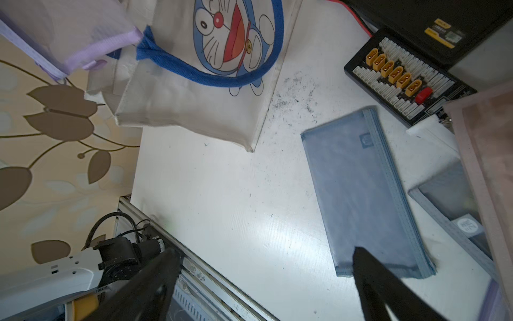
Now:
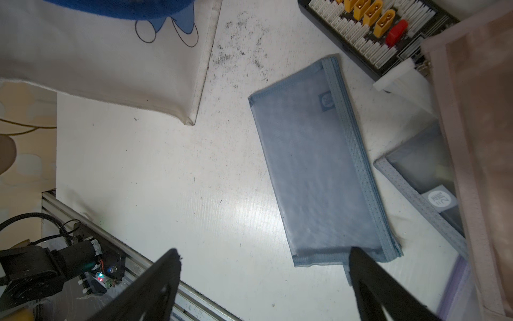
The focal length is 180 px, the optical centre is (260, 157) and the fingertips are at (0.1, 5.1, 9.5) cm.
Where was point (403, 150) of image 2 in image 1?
[433, 183]
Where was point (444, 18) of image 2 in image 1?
[462, 87]
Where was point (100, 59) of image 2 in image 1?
[208, 108]
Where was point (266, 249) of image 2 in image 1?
[310, 260]
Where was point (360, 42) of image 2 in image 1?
[394, 99]
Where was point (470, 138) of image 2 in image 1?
[487, 177]
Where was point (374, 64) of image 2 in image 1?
[406, 116]
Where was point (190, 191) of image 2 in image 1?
[246, 205]
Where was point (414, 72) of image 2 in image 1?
[439, 125]
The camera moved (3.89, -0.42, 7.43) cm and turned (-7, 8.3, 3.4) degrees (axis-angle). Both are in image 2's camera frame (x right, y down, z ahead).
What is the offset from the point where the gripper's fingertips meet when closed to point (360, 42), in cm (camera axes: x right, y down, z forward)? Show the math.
In image 1: (394, 99)
Lens distortion: small
With the camera's turn undone = (394, 99) rotated by (7, -8.3, -3.4) degrees = (358, 73)
Parallax in y = 73 - 42 = 31 px
Pixels from centre = 73 - 157 = -84 px
Depth = (focal length · move down - pixels from centre · move ahead) / parallax = (180 · (-0.42) - (-84) · 7.43) / 31 = (-75.6 - (-624.12)) / 31 = 548.52 / 31 = 17.7 cm
Right of the camera ≈ 9.8 cm
Down from the camera ≈ -10.6 cm
From the fingertips = (right, down, depth) - fingertips = (9.8, -10.6, 17.7) - (0.1, 5.1, 9.5) = (9.7, -15.7, 8.2) cm
Between the fingers? no
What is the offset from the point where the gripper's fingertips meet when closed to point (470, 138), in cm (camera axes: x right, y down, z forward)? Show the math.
In image 1: (487, 177)
Lens distortion: small
With the camera's turn undone = (487, 177) rotated by (7, -8.3, -3.4) degrees = (429, 143)
Parallax in x = 429 - 470 = -41 px
Pixels from centre = 429 - 260 = 169 px
Depth = (focal length · move right - pixels from centre · move ahead) / parallax = (180 · 3.89 - 169 · 7.43) / (-41) = (700.2 - 1255.67) / (-41) = -555.47 / (-41) = 13.5 cm
Right of the camera = (x - centre x) · depth / focal length = (470 - 260) · 13.5 / 180 = 15.8 cm
Down from the camera = (y - centre y) · depth / focal length = (138 - 157) · 13.5 / 180 = -1.4 cm
From the fingertips = (right, down, depth) - fingertips = (15.8, -1.4, 13.5) - (0.1, 5.1, 9.5) = (15.7, -6.5, 4.0) cm
Between the fingers? no
